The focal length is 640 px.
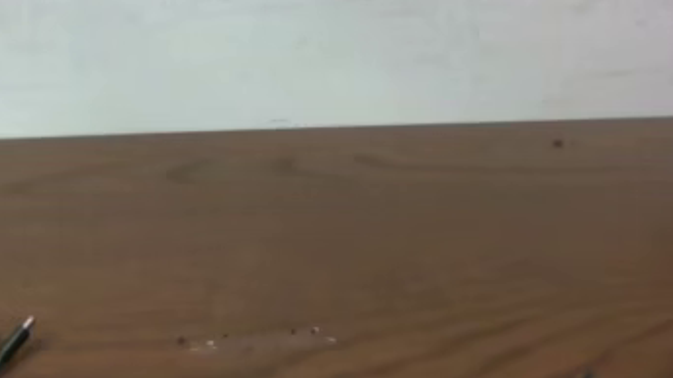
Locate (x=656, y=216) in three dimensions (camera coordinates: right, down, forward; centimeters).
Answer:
(22.0, 2.1, 49.0)

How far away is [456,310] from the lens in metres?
0.379

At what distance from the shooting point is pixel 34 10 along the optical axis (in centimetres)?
51.1

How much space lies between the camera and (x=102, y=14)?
0.527 meters

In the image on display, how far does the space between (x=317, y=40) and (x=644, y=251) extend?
12.09 inches

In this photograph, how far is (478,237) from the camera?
0.450 meters

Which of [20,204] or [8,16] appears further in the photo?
[8,16]

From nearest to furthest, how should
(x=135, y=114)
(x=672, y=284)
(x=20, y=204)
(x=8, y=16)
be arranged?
(x=672, y=284), (x=20, y=204), (x=8, y=16), (x=135, y=114)

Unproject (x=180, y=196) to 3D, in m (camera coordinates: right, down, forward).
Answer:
(-0.120, 0.006, 0.477)

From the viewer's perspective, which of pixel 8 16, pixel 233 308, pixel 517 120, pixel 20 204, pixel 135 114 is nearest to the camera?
pixel 233 308

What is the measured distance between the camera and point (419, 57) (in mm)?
613

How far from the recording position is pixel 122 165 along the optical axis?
20.44 inches

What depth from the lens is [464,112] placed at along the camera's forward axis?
2.136 ft

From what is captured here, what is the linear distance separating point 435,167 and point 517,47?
6.54 inches

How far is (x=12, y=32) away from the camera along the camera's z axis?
20.24 inches

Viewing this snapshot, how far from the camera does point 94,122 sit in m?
0.567

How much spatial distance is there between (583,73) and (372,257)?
0.352 m

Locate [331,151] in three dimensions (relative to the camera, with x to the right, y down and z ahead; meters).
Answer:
(-0.007, -0.032, 0.561)

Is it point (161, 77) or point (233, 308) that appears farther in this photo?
point (161, 77)

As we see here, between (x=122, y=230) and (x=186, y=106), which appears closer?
(x=122, y=230)

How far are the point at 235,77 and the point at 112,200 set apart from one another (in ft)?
0.578

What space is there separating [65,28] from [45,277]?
248mm

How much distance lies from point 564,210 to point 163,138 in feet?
1.101
